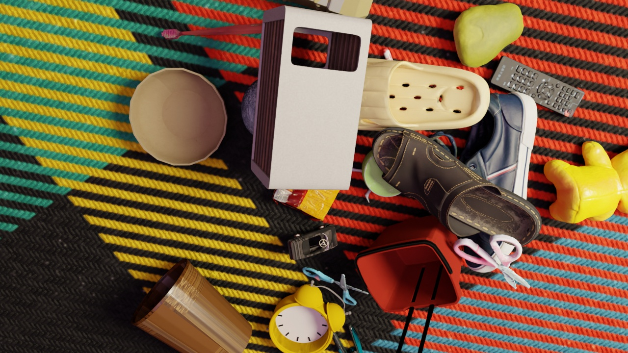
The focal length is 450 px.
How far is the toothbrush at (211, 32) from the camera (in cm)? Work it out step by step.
Edge pixels: (161, 35), (261, 28)
True size across the line of sight ~ 15.7 cm
Size in pixels = sqrt((261 - 161)**2 + (35 - 28)**2) = 100 px
Distance from the camera = focal length * true size / size in pixels = 450 * 15.7 / 100 = 70.7 cm
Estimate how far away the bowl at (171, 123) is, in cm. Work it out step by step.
Edge pixels: (128, 117), (226, 117)
True size across the line of sight ~ 15.7 cm
Size in pixels = 226 - 128 = 98 px
Distance from the camera = focal length * true size / size in pixels = 450 * 15.7 / 98 = 72.1 cm
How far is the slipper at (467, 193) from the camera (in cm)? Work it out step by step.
Edge pixels: (373, 141), (531, 241)
True size across the line of sight ~ 27.1 cm
Size in pixels = sqrt((531 - 373)**2 + (241 - 141)**2) = 187 px
Distance from the camera = focal length * true size / size in pixels = 450 * 27.1 / 187 = 65.2 cm
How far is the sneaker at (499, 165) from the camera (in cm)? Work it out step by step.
Edge pixels: (511, 92), (489, 254)
True size across the line of sight ~ 26.0 cm
Size in pixels = sqrt((511 - 489)**2 + (254 - 92)**2) = 163 px
Distance from the camera = focal length * true size / size in pixels = 450 * 26.0 / 163 = 71.8 cm
